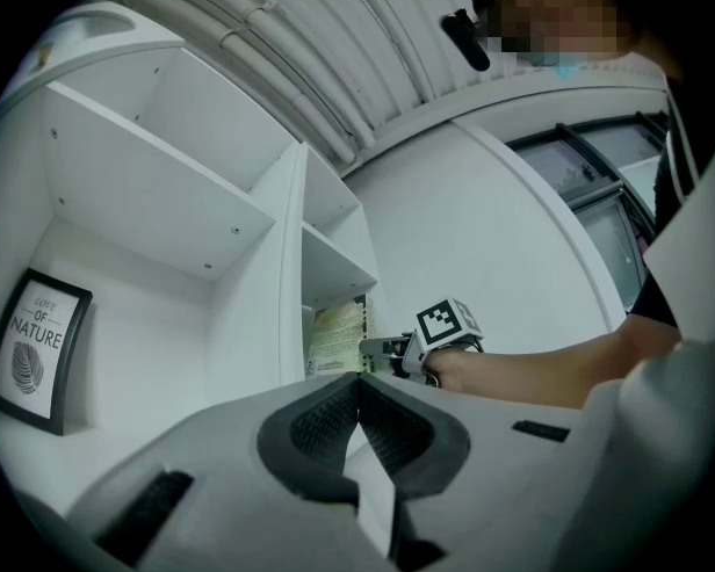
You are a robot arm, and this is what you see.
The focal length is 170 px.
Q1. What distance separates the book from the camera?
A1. 0.398 metres

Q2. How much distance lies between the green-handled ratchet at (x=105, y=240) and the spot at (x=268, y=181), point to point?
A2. This photo doesn't show any green-handled ratchet.

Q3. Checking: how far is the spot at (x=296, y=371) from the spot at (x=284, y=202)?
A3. 0.242 metres

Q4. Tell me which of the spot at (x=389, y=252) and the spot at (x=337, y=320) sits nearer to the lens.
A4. the spot at (x=337, y=320)

